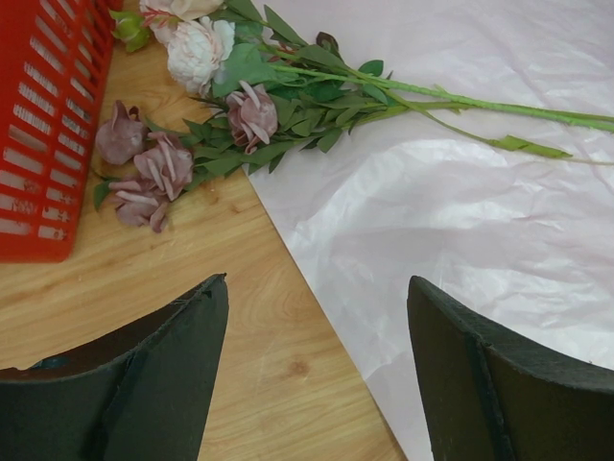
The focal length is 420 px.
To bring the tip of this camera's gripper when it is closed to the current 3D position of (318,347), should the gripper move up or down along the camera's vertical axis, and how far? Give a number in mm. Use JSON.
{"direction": "down", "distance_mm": 74}

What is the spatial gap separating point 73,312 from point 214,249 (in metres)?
0.126

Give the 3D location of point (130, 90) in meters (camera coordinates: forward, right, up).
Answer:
(0.380, -0.159, 0.126)

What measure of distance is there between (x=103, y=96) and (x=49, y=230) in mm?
136

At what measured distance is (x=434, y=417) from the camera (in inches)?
4.40

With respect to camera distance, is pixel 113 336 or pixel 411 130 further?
pixel 411 130

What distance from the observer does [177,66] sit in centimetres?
33.0

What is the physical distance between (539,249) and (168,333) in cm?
32.7

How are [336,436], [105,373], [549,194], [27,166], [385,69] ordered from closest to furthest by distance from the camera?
[105,373]
[27,166]
[336,436]
[549,194]
[385,69]

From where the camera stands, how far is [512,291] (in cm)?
32.5

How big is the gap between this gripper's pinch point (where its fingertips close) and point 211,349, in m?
0.044

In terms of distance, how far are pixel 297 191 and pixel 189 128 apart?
0.342ft

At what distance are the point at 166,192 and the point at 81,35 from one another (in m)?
0.139

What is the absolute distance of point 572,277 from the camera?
1.064 ft

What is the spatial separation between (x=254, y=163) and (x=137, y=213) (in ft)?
0.329

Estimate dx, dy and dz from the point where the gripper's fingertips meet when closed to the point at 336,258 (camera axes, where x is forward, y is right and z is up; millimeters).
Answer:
(193, 21, -5)

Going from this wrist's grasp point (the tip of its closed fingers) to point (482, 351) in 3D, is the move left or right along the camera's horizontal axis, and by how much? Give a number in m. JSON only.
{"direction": "right", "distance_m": 0.031}

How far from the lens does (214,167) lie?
1.085 ft

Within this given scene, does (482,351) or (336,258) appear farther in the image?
(336,258)

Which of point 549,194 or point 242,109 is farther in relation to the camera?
point 549,194

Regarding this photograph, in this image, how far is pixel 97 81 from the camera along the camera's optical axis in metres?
0.358

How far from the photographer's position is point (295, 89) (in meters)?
0.345

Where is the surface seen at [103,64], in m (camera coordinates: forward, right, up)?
(0.365, -0.177, 0.144)

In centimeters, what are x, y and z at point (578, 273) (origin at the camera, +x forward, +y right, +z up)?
(32.5, 21.9, -3.4)

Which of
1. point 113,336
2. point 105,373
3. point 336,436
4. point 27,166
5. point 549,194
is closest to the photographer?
point 105,373

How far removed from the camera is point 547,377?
2.50 inches

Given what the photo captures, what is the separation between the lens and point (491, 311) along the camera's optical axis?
32.4 cm
